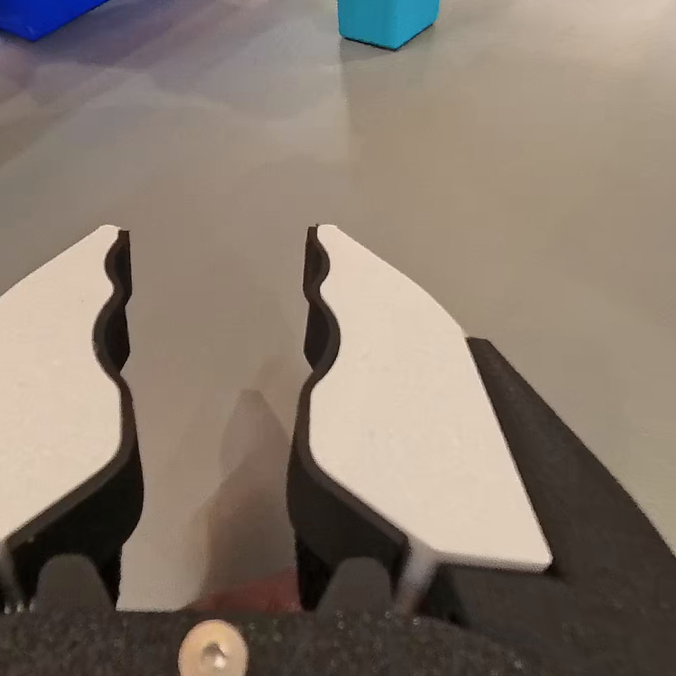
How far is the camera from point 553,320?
0.203m

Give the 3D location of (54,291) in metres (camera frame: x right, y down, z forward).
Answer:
(-0.052, -0.009, 0.092)

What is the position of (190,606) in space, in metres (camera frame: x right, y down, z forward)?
(-0.041, 0.070, 0.153)

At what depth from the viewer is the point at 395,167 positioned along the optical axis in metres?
0.251

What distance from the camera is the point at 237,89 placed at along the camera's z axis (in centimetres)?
29.7

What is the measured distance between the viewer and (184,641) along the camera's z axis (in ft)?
0.172

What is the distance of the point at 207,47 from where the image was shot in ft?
1.079

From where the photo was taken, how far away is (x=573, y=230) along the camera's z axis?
0.225 m

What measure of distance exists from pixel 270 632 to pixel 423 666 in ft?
0.044

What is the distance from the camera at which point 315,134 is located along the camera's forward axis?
0.268 metres

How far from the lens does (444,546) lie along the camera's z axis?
0.227 ft

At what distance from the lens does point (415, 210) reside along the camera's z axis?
0.235 metres

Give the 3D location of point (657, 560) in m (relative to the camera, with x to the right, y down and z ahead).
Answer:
(0.033, 0.023, 0.074)
